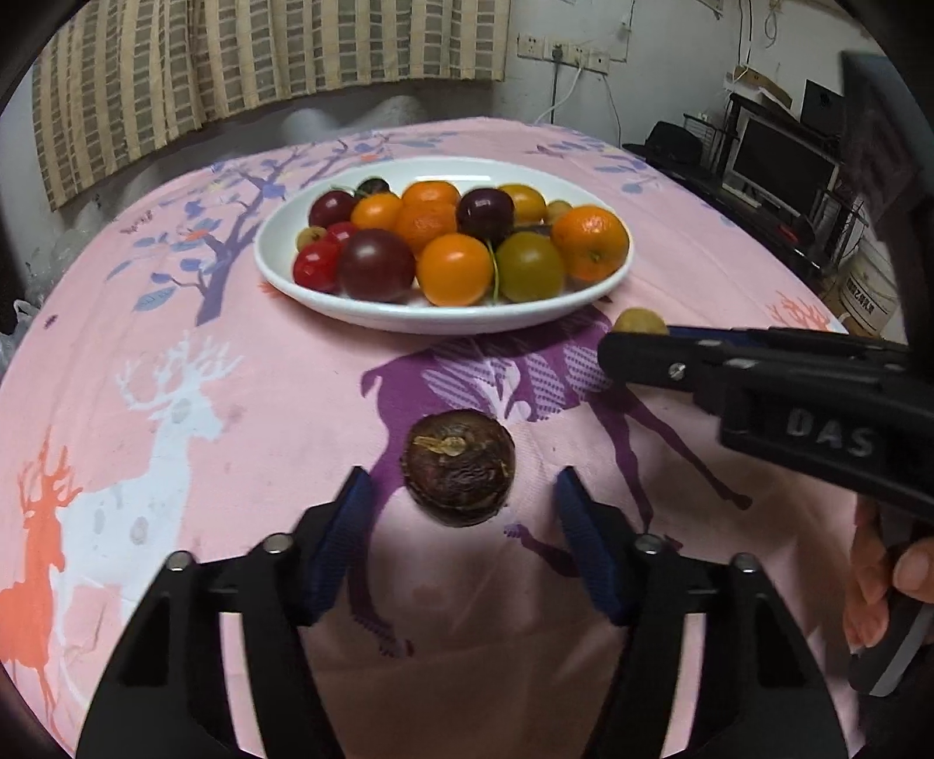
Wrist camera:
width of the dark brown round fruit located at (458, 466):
3.8 centimetres.
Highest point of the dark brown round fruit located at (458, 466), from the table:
2.0 centimetres.
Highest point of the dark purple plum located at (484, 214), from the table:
6.0 centimetres.
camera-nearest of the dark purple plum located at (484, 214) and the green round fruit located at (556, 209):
The dark purple plum.
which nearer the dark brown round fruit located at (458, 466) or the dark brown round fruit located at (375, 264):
The dark brown round fruit located at (458, 466).
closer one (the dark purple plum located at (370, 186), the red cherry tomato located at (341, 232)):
The red cherry tomato.
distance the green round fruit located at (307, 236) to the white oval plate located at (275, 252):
2.4 centimetres.
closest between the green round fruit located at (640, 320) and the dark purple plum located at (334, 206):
The green round fruit.
